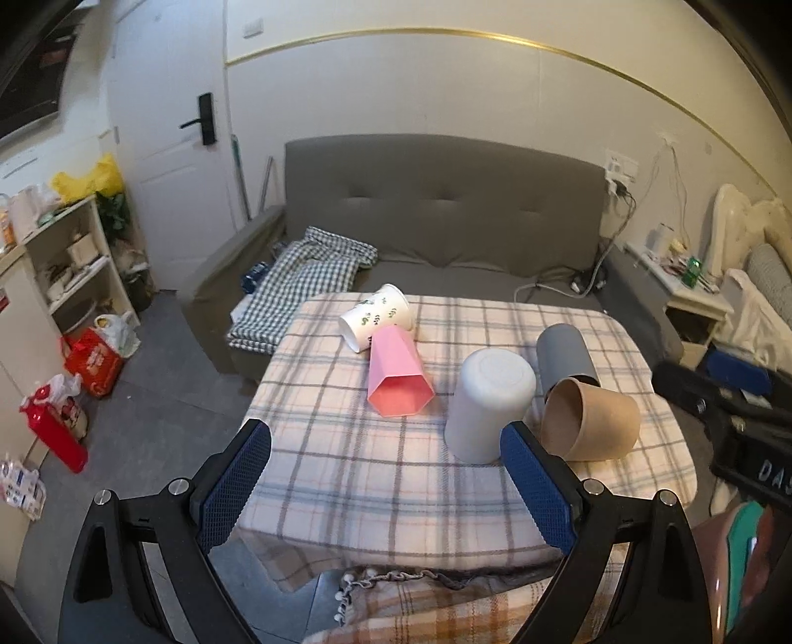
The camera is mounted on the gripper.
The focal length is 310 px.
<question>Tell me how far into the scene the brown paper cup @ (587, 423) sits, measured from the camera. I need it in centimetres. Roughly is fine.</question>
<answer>About 22 cm.</answer>
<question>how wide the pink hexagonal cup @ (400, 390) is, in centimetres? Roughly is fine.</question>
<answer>About 6 cm.</answer>
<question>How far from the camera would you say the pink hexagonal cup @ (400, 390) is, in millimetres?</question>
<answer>About 323 mm.</answer>
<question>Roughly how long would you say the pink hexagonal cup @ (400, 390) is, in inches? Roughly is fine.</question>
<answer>About 4 in.</answer>
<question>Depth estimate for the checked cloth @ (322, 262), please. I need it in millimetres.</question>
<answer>About 894 mm.</answer>
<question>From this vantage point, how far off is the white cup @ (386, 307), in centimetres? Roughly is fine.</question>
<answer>About 38 cm.</answer>
